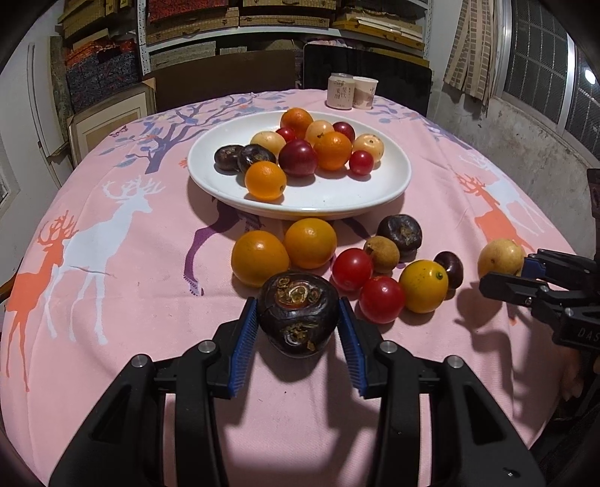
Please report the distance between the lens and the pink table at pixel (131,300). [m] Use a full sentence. The range from the camera to the pink table at pixel (131,300) is 0.14 m.
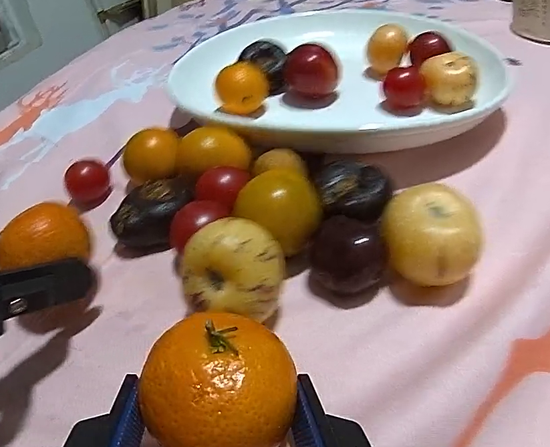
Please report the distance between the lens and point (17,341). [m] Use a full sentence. The range from the camera to point (17,341) is 0.16 m.
